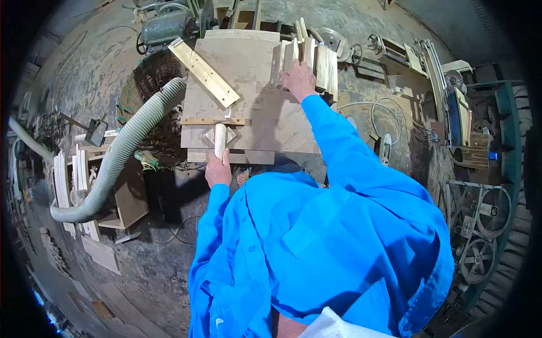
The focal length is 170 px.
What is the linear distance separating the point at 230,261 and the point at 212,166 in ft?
1.180

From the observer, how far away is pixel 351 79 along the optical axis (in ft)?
5.012

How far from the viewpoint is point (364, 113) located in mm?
1598

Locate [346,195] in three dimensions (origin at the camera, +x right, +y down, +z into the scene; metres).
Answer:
(0.105, 0.035, 0.227)

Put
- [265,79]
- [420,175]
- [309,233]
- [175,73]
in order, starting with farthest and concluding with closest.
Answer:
[420,175] > [175,73] > [265,79] > [309,233]

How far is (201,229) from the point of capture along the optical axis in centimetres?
44.4

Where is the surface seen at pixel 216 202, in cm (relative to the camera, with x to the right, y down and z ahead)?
(-17.0, 9.7, 50.9)

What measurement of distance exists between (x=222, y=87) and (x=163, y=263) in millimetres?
1888

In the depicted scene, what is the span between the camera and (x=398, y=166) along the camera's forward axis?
1.714m

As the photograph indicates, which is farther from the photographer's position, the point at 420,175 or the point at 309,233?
the point at 420,175

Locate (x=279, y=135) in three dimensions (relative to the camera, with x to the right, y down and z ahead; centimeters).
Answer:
(2.7, -13.1, 64.0)

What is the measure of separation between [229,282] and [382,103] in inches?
85.37

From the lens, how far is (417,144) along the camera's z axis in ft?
5.622

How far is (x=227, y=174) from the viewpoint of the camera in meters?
0.571

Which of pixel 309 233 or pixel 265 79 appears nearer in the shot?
pixel 309 233

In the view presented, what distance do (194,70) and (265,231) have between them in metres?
0.630

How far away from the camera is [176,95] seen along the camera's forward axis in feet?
2.480

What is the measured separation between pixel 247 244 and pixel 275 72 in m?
0.617

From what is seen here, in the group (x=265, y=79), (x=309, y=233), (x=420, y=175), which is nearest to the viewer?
(x=309, y=233)

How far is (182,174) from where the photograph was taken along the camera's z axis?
1357mm

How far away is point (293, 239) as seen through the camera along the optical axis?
0.231m

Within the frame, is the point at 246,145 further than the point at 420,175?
No

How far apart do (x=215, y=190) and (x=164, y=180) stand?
1.026 metres
